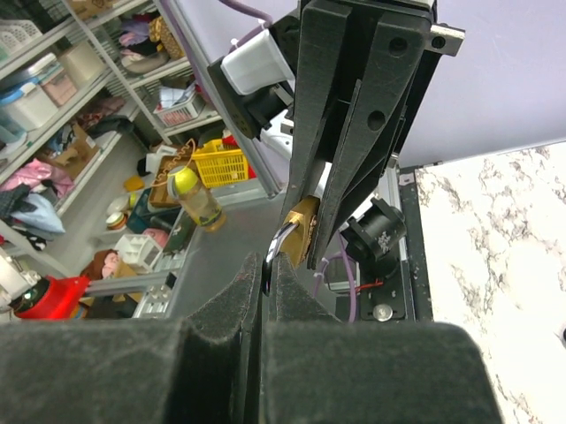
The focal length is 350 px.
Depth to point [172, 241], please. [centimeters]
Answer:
Roughly 89.1cm
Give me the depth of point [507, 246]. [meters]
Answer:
Roughly 0.545m
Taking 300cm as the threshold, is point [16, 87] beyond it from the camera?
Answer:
No
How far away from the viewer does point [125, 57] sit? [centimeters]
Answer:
Roughly 212.4cm
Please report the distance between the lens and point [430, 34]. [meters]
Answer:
Roughly 0.153m
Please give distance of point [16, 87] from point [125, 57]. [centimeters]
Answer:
Roughly 62.4cm
